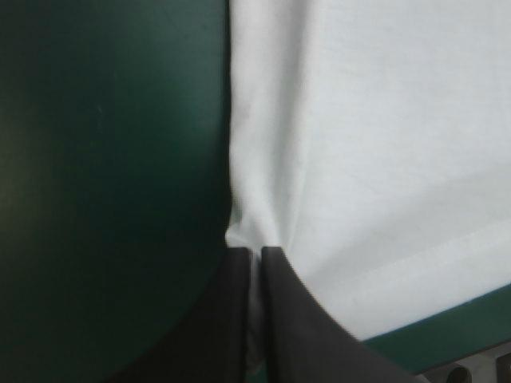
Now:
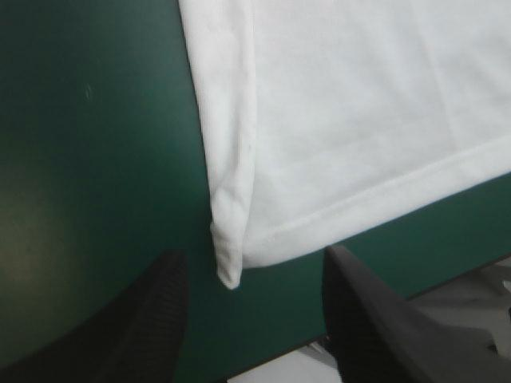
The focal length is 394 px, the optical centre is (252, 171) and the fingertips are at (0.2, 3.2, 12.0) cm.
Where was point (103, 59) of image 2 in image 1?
[121, 74]
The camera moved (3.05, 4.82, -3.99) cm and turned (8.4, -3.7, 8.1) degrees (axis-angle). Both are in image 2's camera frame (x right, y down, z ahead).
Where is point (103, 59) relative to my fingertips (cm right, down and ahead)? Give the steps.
In image 1: (121, 74)
Lens distortion: small
Without the rotation = (121, 74) rotated by (-8.4, 3.7, -8.1) degrees = (143, 151)
Disparity in y = 151 - 59 = 92 px
Pixels from centre = 151 - 171 = -20 px
Depth = (focal length * move down - pixels from centre * move ahead) / disparity = (394 * 4.82 - (-20) * (-3.99)) / 92 = (1899.08 - 79.8) / 92 = 1819.28 / 92 = 19.8 cm
Right of the camera = (x - centre x) * depth / focal length = (103 - 252) * 19.8 / 394 = -7.5 cm
Down from the camera = (y - centre y) * depth / focal length = (59 - 171) * 19.8 / 394 = -5.6 cm
Offset = (right, down, depth) - fingertips = (-7.5, -5.6, 19.8) - (0.2, 3.2, 12.0) = (-7.7, -8.8, 7.8) cm
Between the fingers? no
